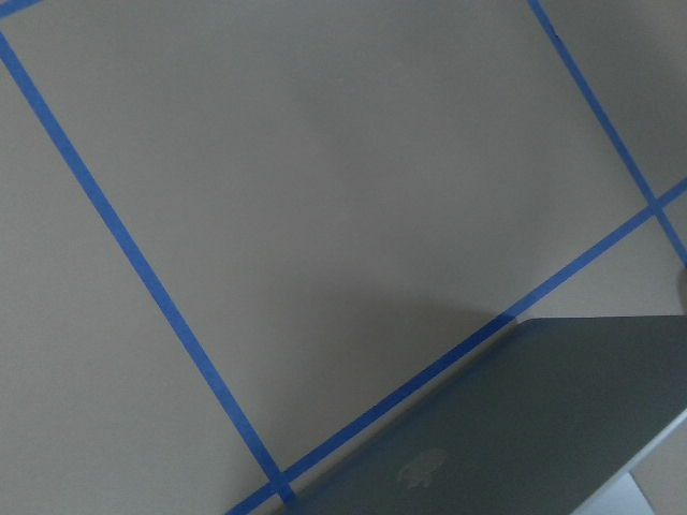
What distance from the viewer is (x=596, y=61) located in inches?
17.82

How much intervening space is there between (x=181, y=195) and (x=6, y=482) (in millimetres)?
223

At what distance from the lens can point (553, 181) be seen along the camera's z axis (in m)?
0.43

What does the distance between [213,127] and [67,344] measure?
0.612ft

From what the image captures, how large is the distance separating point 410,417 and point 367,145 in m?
0.21

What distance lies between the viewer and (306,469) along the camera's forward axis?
36.3cm

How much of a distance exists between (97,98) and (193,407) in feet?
0.77

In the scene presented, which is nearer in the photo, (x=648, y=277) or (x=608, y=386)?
(x=608, y=386)

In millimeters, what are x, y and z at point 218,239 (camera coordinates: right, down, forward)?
(-93, -15, 369)

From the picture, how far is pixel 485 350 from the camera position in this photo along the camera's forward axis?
401 mm

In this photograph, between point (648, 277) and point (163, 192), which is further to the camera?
point (648, 277)

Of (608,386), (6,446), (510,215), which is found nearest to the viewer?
(608,386)

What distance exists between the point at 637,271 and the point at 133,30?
1.506 ft

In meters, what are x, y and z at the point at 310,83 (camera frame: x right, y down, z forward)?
(-0.026, -0.140, 0.395)

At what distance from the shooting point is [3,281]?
339 millimetres

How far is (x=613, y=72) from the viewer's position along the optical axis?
0.46m

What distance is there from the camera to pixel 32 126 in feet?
1.15

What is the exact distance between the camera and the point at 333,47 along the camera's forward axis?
402 millimetres

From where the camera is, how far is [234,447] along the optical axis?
1.165ft

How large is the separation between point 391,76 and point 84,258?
27.4 cm

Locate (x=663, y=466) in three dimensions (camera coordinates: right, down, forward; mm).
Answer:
(276, 178, 426)

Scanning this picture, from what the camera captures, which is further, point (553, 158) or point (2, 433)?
point (553, 158)

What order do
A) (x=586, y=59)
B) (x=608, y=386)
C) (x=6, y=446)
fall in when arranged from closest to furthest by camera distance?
(x=608, y=386)
(x=6, y=446)
(x=586, y=59)
